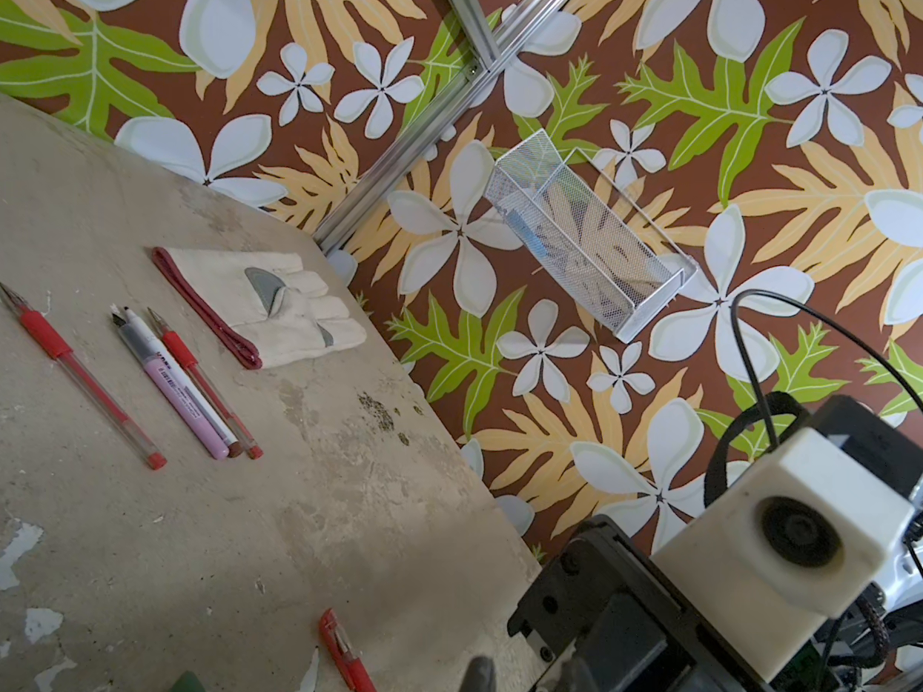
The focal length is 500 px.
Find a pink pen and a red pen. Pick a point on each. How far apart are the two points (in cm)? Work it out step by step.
Pink pen: pixel (144, 352), depth ≈ 35.2 cm
Red pen: pixel (31, 318), depth ≈ 29.8 cm
Offset in the image plane ≈ 3.0 cm
Depth offset = 35.2 - 29.8 = 5.4 cm
Distance = sqrt(offset in the image plane^2 + depth offset^2) = sqrt(3.0^2 + 5.4^2) = 6.2 cm
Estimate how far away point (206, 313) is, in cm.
44.1
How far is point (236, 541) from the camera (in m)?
0.326
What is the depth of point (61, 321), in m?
0.322
